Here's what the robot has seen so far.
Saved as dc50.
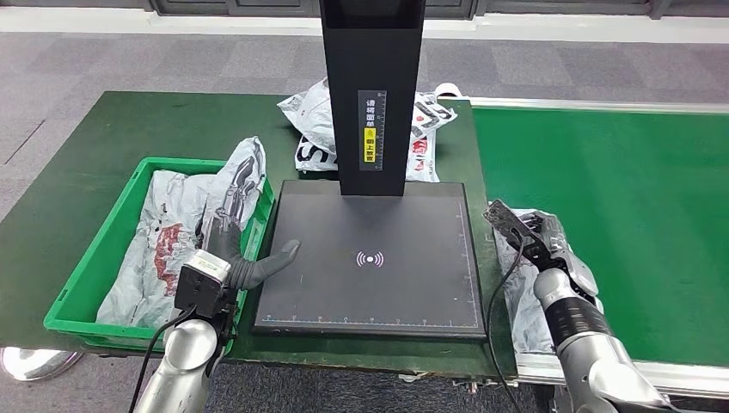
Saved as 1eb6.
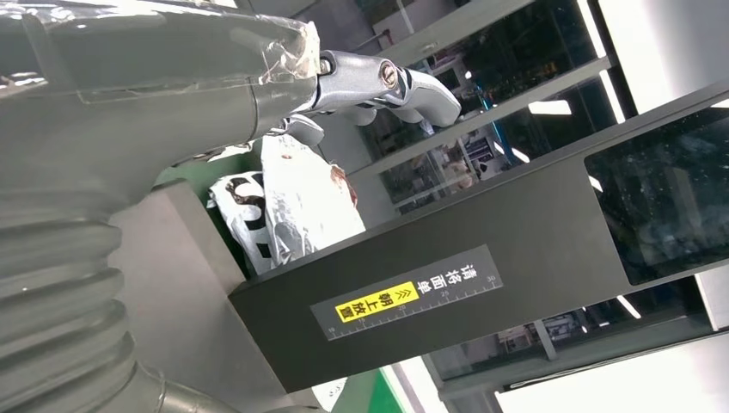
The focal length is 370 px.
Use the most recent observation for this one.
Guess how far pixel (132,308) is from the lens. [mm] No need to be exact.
315

